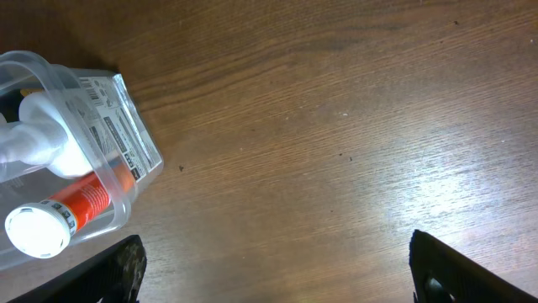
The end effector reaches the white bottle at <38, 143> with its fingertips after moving 14.0 centimeters left, 0.7 centimeters up and 7.9 centimeters forward.
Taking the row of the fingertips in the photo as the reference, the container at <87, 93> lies above it.
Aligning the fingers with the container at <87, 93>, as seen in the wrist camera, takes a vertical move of 2.6 centimeters up.
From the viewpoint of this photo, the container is 20.1 centimeters away.
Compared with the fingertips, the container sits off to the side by 13.4 centimeters left.
